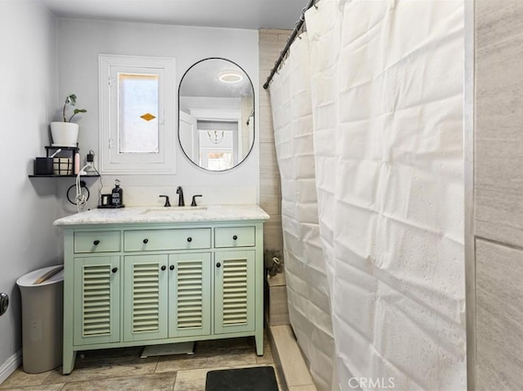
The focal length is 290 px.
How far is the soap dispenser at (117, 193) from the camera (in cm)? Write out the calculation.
Opposite edges: (116, 179), (118, 207)
Physical span ≈ 23.1 cm
Span in pixels = √((118 − 116)² + (207 − 179)²) = 28 px
Depth = focal length × physical span / span in pixels = 290 × 23.1 / 28 = 239.2 cm
